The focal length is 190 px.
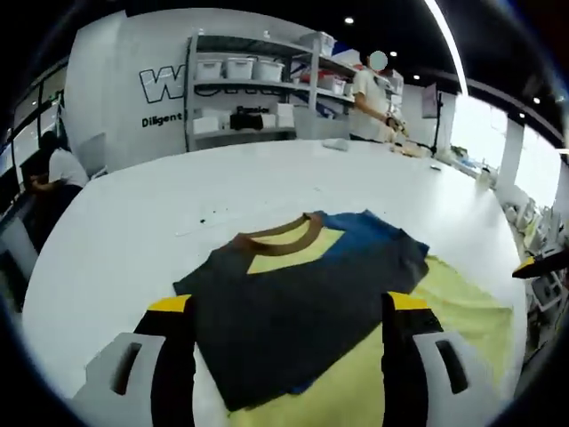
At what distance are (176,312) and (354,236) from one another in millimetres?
257

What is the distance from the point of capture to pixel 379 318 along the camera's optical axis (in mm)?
157

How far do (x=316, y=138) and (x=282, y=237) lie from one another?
1.16 metres

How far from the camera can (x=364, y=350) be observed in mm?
132

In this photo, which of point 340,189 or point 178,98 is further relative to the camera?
point 178,98

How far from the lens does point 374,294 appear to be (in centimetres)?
18.5

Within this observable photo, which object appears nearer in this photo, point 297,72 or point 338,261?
point 338,261

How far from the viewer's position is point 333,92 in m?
2.30

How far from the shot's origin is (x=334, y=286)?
19.7 centimetres

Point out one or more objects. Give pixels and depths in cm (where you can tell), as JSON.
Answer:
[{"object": "garment", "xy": [302, 285], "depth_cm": 19.7}, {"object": "person", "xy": [373, 89], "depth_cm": 123.6}, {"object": "template", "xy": [445, 312]}]

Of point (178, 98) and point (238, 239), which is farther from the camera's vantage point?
point (178, 98)

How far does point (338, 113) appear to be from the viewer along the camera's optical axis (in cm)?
316.5

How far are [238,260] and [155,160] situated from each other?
2.331ft

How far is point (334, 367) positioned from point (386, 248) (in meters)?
0.19

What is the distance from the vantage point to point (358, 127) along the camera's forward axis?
140.4 cm

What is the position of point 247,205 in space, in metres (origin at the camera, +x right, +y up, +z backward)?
(-0.078, 0.016, -0.352)

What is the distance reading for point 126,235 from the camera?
239 mm

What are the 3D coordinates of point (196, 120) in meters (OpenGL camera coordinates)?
(-0.880, 0.892, -1.497)
